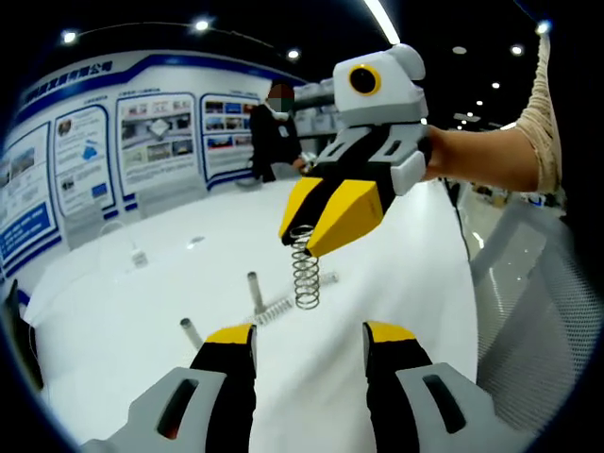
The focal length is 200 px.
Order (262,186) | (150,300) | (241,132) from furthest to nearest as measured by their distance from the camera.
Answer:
(241,132) → (262,186) → (150,300)

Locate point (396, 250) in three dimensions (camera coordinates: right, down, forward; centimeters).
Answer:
(18.1, 3.8, 36.5)

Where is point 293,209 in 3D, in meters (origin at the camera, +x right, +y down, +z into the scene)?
(-0.007, -0.013, 0.118)

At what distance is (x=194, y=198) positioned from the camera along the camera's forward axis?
104.1 centimetres

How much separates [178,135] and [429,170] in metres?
2.305

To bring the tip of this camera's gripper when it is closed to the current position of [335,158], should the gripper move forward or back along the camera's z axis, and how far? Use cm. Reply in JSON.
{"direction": "forward", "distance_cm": 2.3}

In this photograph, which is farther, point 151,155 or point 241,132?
point 241,132

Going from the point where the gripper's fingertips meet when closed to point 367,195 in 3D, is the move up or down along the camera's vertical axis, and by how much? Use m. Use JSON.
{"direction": "up", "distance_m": 0.076}

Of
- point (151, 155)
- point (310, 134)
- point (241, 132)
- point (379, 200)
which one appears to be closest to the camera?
point (379, 200)

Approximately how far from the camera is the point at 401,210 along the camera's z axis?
61.2 centimetres

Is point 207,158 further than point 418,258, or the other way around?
point 207,158

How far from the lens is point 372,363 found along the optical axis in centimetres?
6.7

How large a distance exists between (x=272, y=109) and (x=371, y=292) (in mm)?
1619

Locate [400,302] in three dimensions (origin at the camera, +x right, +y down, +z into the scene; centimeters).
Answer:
(12.7, 9.4, 23.3)

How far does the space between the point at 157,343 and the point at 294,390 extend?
178 mm

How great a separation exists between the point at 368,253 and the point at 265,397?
0.302 meters

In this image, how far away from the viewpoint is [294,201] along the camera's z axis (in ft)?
0.400

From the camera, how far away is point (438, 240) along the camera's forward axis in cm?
38.9

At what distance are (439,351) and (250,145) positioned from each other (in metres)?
2.801

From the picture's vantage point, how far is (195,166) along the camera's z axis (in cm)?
193.3

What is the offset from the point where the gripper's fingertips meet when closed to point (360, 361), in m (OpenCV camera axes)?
(0.050, 0.070, 0.046)

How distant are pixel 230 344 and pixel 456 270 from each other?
1.181 feet

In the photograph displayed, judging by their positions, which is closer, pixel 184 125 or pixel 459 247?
pixel 459 247

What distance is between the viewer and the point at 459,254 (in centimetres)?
32.1

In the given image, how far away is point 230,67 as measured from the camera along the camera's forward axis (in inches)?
71.84

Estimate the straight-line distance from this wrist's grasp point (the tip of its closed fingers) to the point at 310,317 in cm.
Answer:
12.1

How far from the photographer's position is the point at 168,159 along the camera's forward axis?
1640mm
